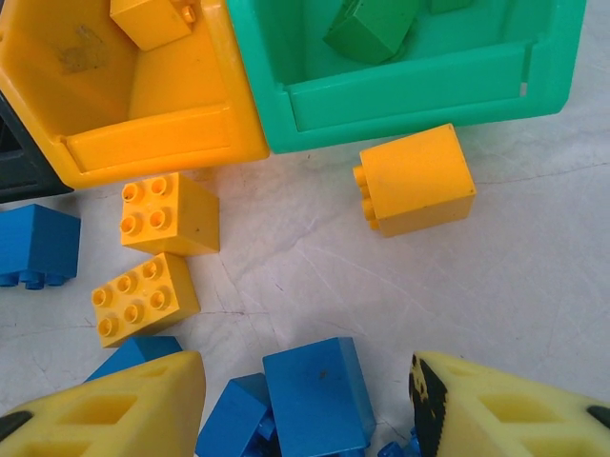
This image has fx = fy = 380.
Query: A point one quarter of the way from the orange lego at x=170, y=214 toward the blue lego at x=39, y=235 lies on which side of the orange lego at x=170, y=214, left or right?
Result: Left
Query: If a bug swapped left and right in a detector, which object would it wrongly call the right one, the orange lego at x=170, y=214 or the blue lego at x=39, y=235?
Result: The blue lego
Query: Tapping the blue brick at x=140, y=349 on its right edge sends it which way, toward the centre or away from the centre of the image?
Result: Away from the centre
